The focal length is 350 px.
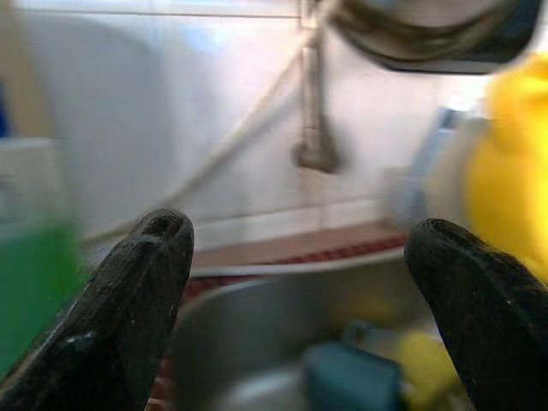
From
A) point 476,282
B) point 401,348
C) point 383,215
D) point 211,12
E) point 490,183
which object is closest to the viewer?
point 476,282

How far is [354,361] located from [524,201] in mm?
271

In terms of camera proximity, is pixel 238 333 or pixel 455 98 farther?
pixel 455 98

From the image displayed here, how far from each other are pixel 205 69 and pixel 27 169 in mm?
286

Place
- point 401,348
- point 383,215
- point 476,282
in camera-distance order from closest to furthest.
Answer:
point 476,282
point 401,348
point 383,215

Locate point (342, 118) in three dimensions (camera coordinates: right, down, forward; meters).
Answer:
(0.091, -0.114, 0.460)

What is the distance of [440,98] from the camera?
503 mm

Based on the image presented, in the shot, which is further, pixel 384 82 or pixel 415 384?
pixel 384 82

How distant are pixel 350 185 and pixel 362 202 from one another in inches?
1.36

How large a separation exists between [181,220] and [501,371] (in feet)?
0.263

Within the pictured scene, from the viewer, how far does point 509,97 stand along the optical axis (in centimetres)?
15.1

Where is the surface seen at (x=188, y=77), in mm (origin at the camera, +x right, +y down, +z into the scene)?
(-97, -144, 391)

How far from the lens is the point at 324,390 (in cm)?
35.4

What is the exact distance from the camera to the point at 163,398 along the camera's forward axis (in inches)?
9.27

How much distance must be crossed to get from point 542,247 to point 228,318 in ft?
0.987

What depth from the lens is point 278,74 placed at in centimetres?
41.7

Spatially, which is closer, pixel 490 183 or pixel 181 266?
pixel 181 266

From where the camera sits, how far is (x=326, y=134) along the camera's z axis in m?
0.382

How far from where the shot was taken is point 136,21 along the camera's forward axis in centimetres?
36.3

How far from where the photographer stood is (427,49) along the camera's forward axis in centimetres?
41.6

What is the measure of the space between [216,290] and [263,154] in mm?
178

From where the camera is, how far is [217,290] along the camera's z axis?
0.369m

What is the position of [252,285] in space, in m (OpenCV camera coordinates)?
(-0.025, 0.091, 0.384)
